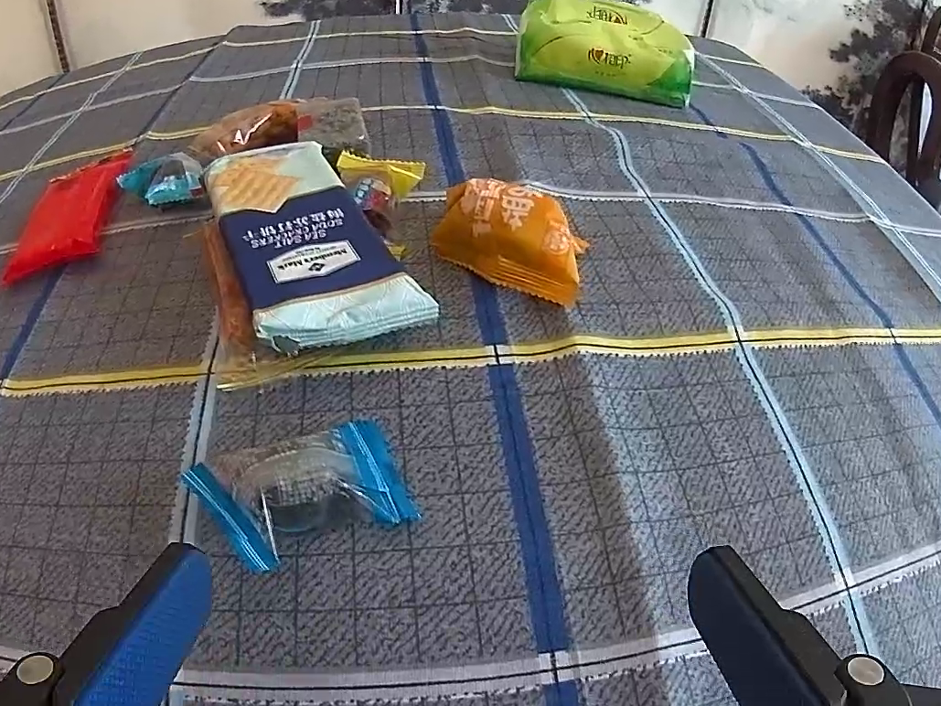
(1) Thinking about their actual sizes, which is smaller, the orange packet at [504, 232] or the green tissue pack?
Solution: the orange packet
(2) Would you say the green tissue pack is farther from the viewer than the orange packet, or closer to the viewer?
Solution: farther
(3) The direction from the orange packet to the green tissue pack in the image: down or up?
Solution: up
